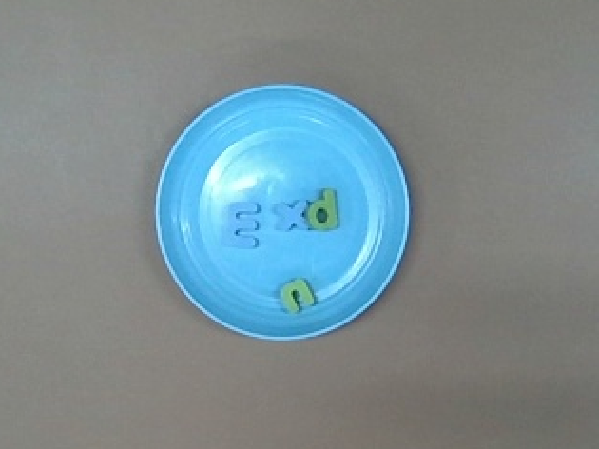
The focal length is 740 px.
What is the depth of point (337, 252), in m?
0.599
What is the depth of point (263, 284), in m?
0.606
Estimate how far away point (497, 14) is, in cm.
57.7
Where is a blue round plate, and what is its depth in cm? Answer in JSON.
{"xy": [280, 193], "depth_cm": 59.3}
